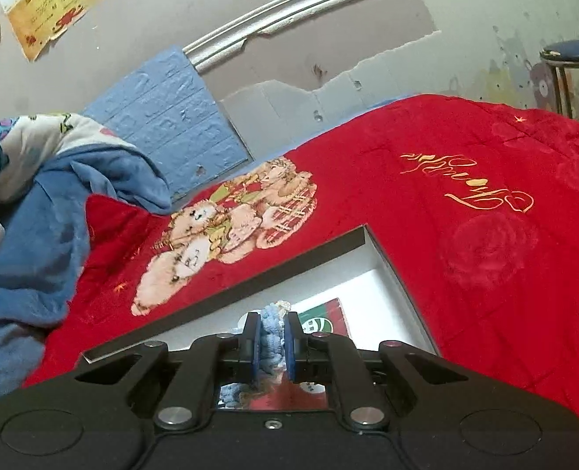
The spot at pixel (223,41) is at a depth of 759 mm.
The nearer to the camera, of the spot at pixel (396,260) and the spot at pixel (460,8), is the spot at pixel (396,260).
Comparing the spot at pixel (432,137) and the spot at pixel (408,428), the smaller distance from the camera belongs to the spot at pixel (408,428).
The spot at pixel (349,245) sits 238 mm from the camera.
